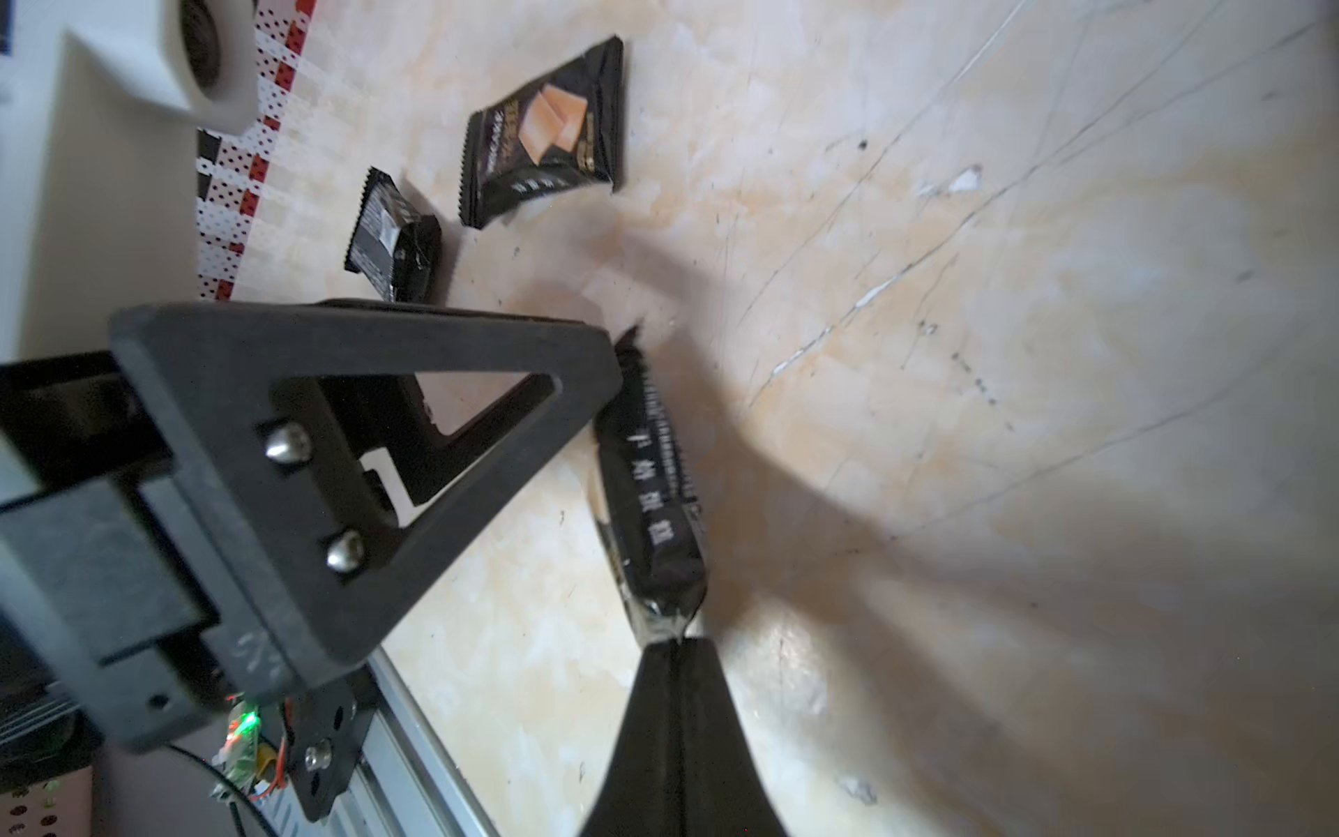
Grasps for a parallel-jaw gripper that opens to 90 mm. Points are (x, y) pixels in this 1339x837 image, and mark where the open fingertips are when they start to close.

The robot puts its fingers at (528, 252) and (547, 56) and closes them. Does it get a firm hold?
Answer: Yes

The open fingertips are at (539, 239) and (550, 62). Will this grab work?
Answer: Yes

